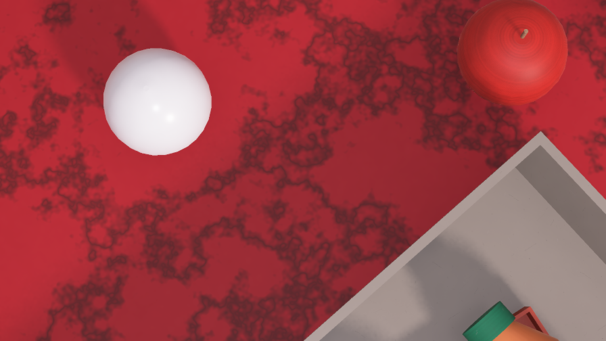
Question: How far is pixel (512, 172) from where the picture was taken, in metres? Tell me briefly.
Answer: From the viewpoint of this photo, pixel (512, 172) is 0.554 m away.

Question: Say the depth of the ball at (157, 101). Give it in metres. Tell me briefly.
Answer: Relative to the camera, the ball at (157, 101) sits at a depth of 0.506 m.

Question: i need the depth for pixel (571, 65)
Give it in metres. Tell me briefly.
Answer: Measured from the camera, pixel (571, 65) is 0.567 m away.

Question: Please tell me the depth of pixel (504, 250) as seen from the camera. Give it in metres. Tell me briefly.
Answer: In this image, the depth of pixel (504, 250) is roughly 0.546 m.

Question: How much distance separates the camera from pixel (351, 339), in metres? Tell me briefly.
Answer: Looking through the camera, pixel (351, 339) is about 0.541 m away.

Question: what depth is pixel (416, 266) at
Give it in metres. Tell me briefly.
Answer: In camera coordinates, pixel (416, 266) has a depth of 0.547 m.

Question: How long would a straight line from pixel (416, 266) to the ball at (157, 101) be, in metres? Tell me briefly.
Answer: The estimated distance from the ball at (157, 101) to pixel (416, 266) is 0.192 m.

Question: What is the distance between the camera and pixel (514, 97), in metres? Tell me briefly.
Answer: The depth of pixel (514, 97) is 0.522 m.

